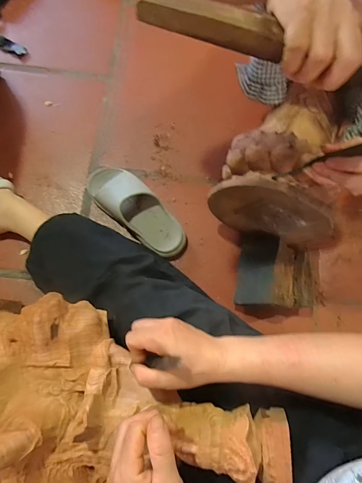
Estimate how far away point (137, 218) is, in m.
0.64
